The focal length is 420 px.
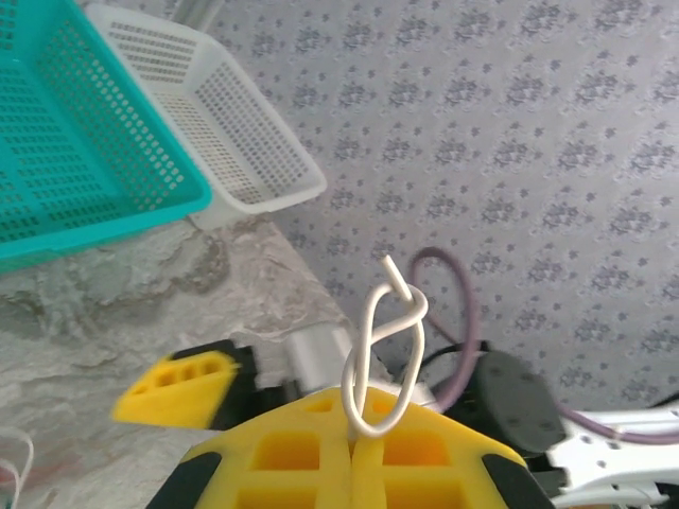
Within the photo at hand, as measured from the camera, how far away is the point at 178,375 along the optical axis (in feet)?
0.755

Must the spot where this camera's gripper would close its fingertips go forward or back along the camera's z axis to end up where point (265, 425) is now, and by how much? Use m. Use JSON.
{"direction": "back", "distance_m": 0.020}

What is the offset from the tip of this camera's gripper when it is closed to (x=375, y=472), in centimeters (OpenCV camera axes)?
(0.3, -0.4, -3.4)

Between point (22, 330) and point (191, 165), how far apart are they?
0.237 meters

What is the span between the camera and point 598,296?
0.615 metres

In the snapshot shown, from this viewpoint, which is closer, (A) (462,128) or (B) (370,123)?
(A) (462,128)

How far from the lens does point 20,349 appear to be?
14.26 inches

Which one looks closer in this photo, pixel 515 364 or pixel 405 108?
pixel 515 364

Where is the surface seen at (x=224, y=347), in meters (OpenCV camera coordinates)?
(-0.071, 0.054, 0.245)

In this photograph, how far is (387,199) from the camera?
27.65 inches

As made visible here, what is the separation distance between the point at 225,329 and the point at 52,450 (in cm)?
22.0

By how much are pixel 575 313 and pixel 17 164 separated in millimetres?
761

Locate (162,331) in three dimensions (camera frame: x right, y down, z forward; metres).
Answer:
(-0.205, 0.086, 0.466)

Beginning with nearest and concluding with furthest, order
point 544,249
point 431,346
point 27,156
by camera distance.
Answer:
point 27,156
point 544,249
point 431,346

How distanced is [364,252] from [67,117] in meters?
0.482

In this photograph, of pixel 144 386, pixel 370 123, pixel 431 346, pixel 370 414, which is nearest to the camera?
pixel 370 414

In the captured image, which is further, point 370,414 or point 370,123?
point 370,123

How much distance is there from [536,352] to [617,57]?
0.440m

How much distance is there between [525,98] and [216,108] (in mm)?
517

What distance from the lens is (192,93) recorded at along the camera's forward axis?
0.753 m

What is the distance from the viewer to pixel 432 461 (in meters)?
0.071

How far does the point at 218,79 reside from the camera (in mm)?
742

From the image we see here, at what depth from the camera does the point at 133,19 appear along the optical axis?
0.586 m

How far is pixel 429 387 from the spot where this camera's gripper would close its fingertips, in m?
0.161

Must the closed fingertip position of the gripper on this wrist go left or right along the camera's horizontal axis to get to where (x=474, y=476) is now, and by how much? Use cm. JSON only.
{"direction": "right", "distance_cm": 1.7}

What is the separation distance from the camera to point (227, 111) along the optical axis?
2.452 feet

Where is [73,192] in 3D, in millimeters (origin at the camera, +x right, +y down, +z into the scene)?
(-315, -73, 479)
